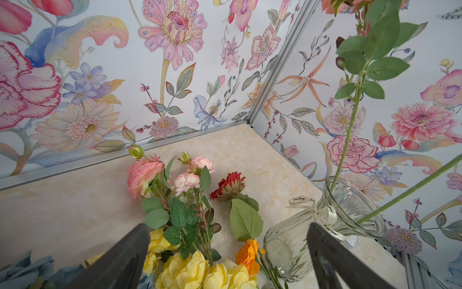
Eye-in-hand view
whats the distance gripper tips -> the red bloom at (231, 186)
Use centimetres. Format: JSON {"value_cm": 28.7}
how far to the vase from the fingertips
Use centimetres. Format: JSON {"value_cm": 28.8}
